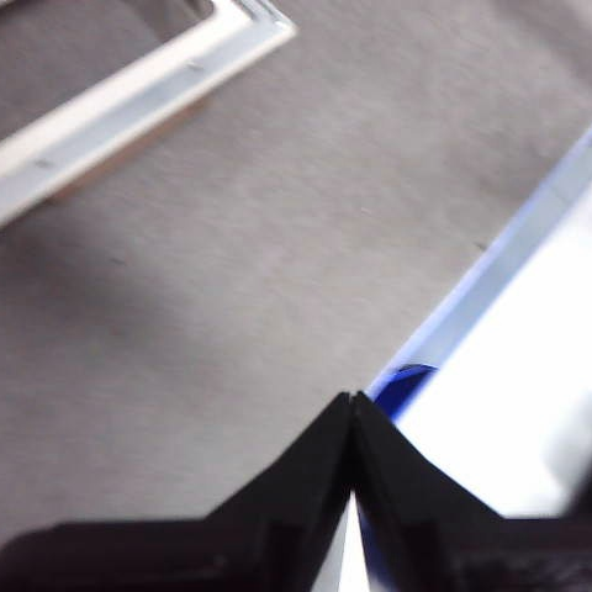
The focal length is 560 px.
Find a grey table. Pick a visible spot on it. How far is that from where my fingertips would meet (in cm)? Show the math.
Where the fingertips would meet: pixel (350, 409), depth ≈ 13.3 cm
Grey table: pixel (257, 247), depth ≈ 40.9 cm
Forward = object depth − fingertip depth = 40.9 − 13.3 = 27.6 cm
Right of the fingertips ≈ -6.9 cm
Down from the fingertips ≈ -6.3 cm
Straight-line distance = √(forward² + right² + down²) = √(27.6² + (-6.9)² + (-6.3)²) = 29.1 cm
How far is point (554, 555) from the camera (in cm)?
5.2
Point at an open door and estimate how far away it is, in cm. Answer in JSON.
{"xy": [133, 93], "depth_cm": 37.4}
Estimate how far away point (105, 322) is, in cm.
36.8
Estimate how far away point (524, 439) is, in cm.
40.3
